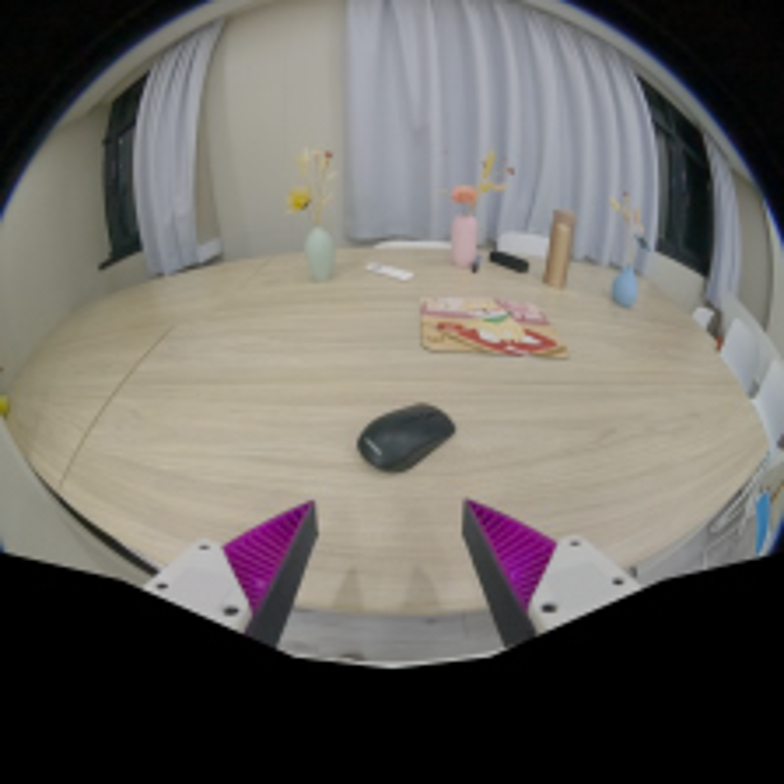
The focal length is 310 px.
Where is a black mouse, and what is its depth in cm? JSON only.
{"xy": [400, 439], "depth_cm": 30.1}
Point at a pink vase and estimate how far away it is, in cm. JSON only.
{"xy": [463, 225], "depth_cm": 69.3}
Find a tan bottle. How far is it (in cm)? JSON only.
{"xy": [558, 253], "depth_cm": 64.3}
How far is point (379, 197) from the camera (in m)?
1.140
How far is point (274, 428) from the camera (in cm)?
34.4
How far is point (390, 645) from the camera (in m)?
0.695
